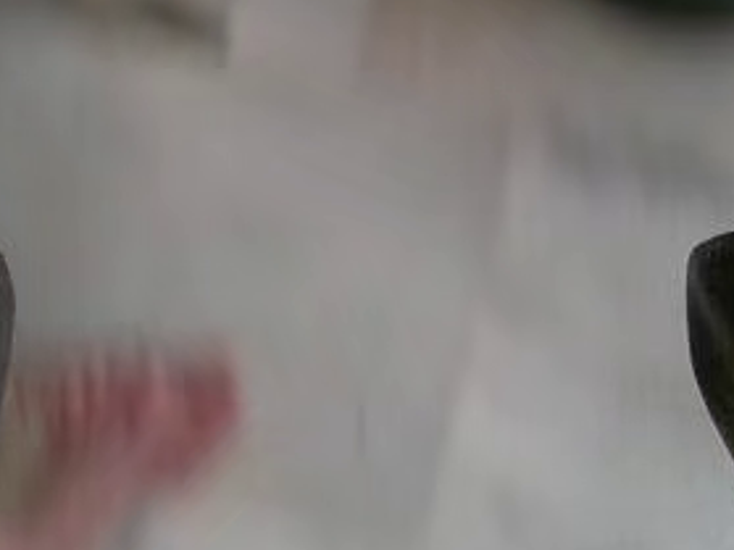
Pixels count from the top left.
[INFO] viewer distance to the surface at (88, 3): 83.9 centimetres
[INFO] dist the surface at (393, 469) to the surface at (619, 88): 31.6 centimetres
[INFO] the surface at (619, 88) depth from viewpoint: 77.9 centimetres
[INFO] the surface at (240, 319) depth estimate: 75.3 centimetres
